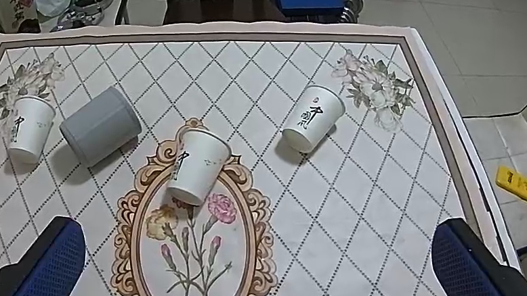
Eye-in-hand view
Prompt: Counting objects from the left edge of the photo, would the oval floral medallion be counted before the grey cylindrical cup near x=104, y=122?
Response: no

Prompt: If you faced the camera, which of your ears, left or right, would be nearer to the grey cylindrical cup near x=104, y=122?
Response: right

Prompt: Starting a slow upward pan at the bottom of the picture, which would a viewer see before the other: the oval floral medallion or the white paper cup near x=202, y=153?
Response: the oval floral medallion

